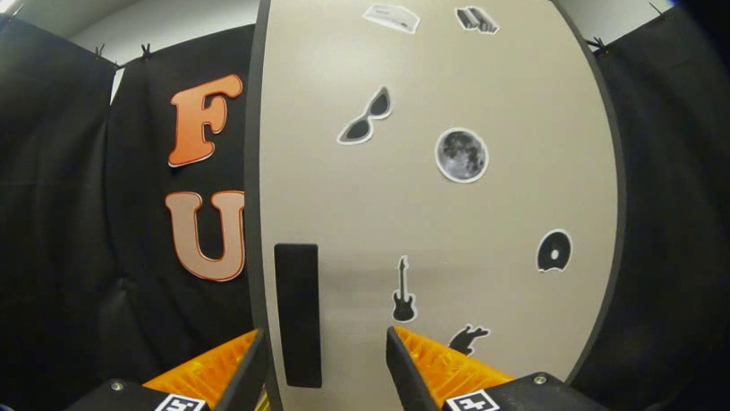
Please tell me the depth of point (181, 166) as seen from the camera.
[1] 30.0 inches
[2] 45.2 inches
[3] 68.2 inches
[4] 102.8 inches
[1] 30.0 inches
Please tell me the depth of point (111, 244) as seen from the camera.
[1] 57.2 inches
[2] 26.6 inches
[2] 26.6 inches
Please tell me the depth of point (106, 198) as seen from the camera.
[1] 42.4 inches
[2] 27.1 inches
[2] 27.1 inches
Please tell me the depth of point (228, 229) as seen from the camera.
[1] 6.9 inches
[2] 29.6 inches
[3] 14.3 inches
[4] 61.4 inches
[2] 29.6 inches
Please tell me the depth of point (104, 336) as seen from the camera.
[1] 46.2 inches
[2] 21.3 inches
[2] 21.3 inches
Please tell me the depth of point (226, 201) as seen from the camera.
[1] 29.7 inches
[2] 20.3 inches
[1] 29.7 inches
